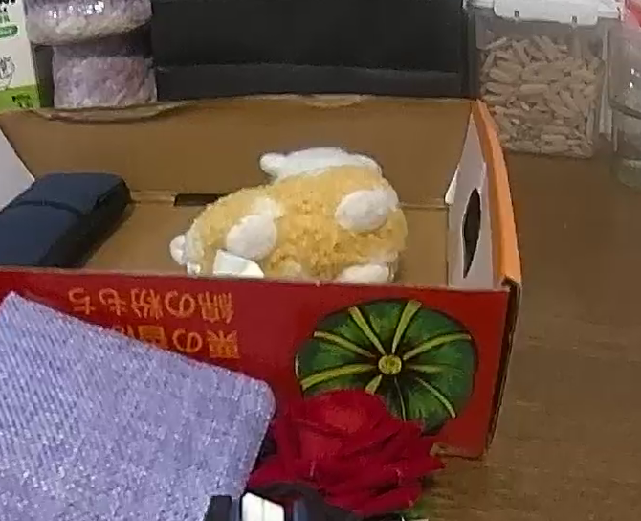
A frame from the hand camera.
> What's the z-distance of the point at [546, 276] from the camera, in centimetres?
36.6 centimetres.
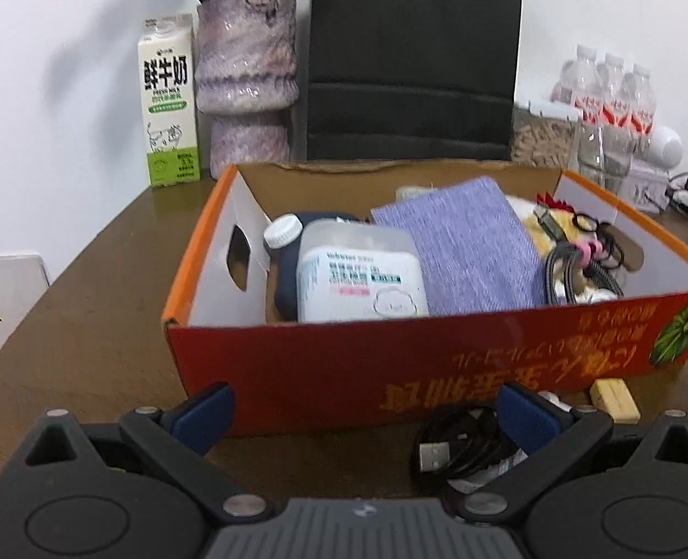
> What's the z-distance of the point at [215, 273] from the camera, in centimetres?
21.1 centimetres.
